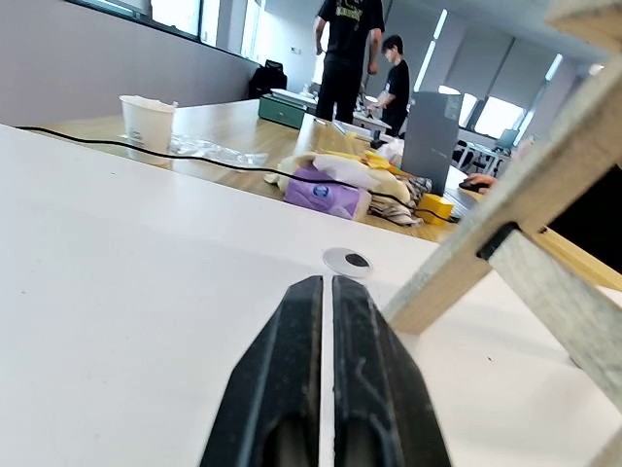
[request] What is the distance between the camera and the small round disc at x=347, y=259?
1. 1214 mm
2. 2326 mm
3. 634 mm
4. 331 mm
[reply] 4
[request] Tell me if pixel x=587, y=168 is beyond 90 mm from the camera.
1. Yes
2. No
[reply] 1
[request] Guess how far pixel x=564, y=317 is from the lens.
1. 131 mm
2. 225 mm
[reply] 1
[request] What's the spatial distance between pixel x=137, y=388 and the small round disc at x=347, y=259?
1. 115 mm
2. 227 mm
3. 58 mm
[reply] 2
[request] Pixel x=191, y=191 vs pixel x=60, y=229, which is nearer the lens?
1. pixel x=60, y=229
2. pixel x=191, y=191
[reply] 1
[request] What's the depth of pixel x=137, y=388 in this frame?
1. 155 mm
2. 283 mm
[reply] 1
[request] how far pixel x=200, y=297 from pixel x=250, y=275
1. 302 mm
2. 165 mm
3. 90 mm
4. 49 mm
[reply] 4
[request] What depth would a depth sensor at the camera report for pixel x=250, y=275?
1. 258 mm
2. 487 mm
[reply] 1
